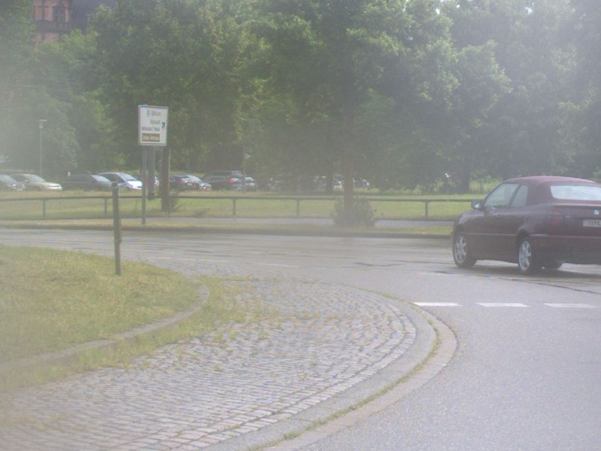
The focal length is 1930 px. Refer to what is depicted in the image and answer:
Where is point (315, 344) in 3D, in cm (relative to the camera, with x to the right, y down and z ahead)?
(11, 89, 1457)

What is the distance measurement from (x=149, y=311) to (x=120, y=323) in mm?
1258

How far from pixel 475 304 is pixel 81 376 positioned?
860 centimetres

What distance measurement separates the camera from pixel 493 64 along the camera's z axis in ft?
174

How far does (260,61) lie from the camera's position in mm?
53987

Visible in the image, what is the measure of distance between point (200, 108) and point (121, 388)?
52751 millimetres

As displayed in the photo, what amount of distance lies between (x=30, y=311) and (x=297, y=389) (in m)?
4.14

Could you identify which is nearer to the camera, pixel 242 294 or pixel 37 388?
pixel 37 388

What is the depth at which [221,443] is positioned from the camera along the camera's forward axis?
9.54 meters

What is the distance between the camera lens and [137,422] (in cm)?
991

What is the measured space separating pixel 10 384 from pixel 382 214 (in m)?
42.2

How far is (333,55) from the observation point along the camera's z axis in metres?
52.4

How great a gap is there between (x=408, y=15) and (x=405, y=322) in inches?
1417

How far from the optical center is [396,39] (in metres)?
50.8

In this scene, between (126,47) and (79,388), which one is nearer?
(79,388)

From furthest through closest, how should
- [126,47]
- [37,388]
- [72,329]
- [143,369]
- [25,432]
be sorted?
[126,47] > [72,329] > [143,369] > [37,388] > [25,432]

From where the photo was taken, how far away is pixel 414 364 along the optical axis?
44.1ft

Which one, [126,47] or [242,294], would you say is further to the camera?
[126,47]

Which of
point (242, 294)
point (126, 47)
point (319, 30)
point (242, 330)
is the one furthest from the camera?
point (126, 47)

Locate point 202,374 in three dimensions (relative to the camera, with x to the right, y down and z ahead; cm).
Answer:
(-62, 94, 1229)

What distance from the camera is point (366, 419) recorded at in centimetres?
1078

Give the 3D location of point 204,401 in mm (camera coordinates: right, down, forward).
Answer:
(-547, 996, 11052)

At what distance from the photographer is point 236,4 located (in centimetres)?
6449
